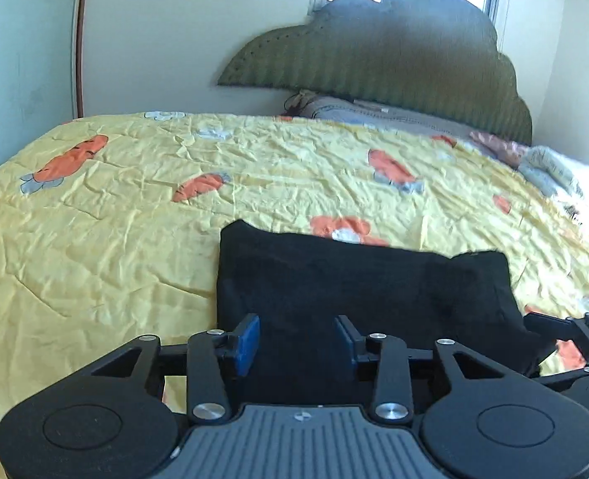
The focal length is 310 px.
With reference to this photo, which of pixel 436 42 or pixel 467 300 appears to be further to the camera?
pixel 436 42

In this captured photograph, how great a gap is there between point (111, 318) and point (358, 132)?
2.295 feet

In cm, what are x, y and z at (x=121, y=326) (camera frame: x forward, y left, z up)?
(20.4, 13.2, -6.5)

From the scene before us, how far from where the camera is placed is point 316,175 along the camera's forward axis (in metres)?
0.47

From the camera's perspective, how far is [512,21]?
3.974 ft

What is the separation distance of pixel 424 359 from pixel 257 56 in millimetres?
1452

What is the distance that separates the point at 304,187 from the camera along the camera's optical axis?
43.7 centimetres

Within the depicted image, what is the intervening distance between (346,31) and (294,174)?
118.2cm

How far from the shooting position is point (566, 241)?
1.432ft

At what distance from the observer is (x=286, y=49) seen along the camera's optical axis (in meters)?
1.24

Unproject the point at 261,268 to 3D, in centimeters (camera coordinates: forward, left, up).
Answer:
(26.9, 2.8, -2.5)

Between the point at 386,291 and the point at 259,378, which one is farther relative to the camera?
the point at 386,291

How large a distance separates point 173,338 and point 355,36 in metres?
1.50

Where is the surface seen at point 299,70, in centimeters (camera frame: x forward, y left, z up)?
(130.5, -2.0, 79.1)

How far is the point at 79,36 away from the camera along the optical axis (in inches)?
37.74

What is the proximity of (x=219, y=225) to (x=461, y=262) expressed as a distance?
0.26 metres

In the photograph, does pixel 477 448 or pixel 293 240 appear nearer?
pixel 477 448

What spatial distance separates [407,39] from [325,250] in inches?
59.48

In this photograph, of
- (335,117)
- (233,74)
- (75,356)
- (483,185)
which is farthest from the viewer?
(233,74)

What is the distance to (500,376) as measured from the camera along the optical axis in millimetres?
67

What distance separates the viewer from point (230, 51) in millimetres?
1222

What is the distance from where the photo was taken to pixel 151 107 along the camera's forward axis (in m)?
1.30

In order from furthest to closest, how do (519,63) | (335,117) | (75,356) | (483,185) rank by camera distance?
(519,63) → (335,117) → (483,185) → (75,356)
